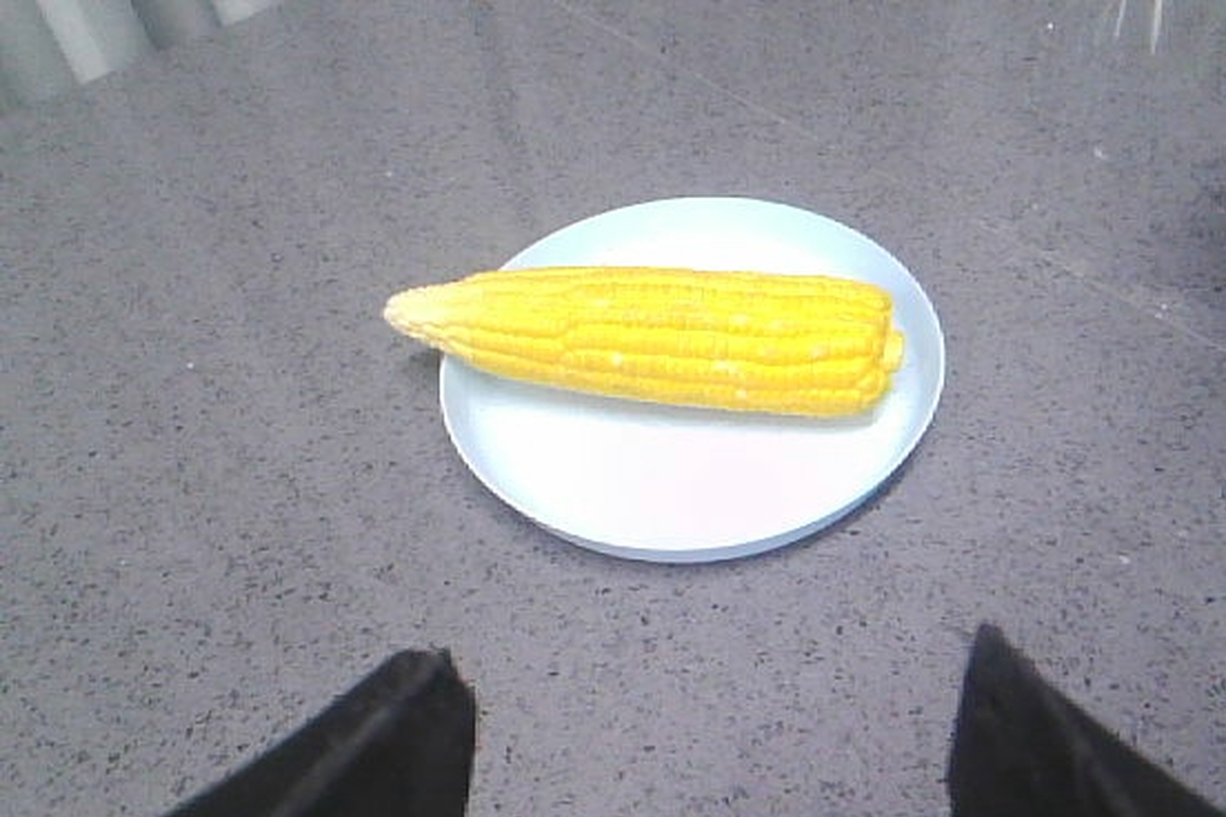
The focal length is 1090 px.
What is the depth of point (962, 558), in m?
0.355
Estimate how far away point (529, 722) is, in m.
0.327
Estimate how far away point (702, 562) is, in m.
0.360
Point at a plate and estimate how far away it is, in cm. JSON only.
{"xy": [629, 478], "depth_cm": 38.1}
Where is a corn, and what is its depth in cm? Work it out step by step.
Location: (694, 338)
Opposite edges: (384, 312), (900, 353)
Size in the image = √((900 − 384)² + (353 − 312)²) = 518 px
Real size ≈ 18.4 cm
Depth = focal length × real size / size in the image = 1090 × 18.4 / 518 = 38.7 cm
